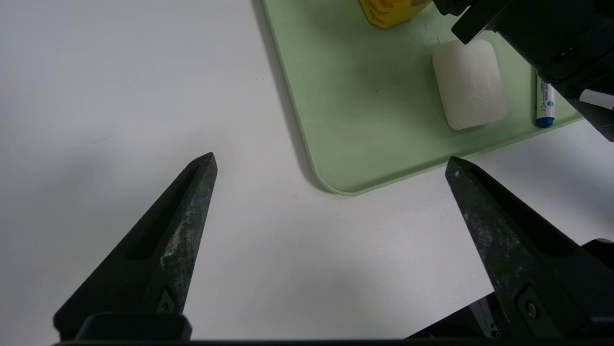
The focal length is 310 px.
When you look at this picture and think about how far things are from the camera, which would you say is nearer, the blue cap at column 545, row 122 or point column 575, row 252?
point column 575, row 252

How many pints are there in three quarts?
There are six pints in three quarts.

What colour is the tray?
The tray is pale green.

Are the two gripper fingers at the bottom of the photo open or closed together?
The gripper fingers are open, with a wide gap between them.

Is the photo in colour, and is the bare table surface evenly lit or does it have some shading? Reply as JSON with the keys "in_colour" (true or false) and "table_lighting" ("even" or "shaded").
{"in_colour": true, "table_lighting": "shaded"}

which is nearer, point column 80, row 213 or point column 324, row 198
point column 80, row 213

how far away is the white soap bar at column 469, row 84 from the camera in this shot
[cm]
29.4

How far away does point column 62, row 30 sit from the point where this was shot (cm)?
22.3

